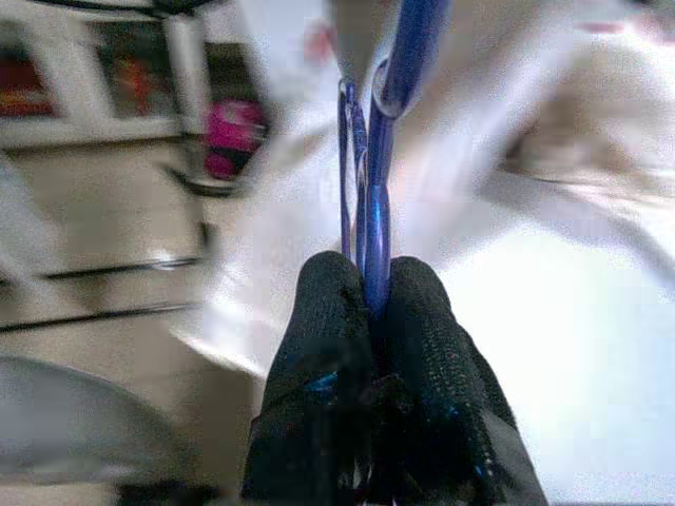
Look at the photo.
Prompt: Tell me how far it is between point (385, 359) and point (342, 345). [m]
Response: 0.011 meters

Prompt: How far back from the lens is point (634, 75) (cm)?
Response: 27.3 centimeters

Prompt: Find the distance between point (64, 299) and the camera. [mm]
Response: 917 millimeters

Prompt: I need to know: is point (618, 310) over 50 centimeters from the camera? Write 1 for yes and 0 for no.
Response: 0

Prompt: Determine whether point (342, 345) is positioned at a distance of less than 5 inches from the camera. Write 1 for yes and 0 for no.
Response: 1

